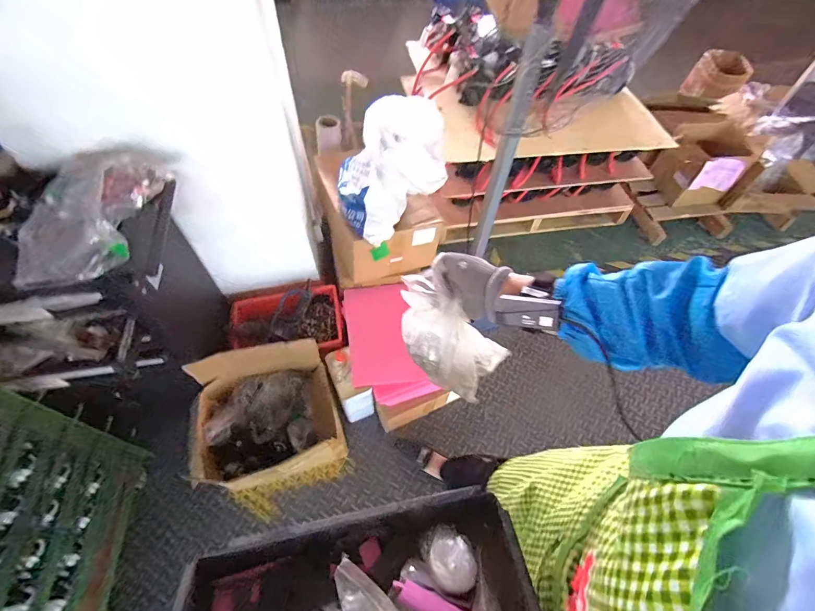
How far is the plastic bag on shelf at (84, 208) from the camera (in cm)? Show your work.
Endpoints: (13, 283), (173, 157)
True size ≈ 43.3 cm
Size in pixels = √((173 - 13)² + (283 - 157)²) = 204 px
Focal length ≈ 380 px
Depth = focal length × true size / size in pixels = 380 × 43.3 / 204 = 80.7 cm
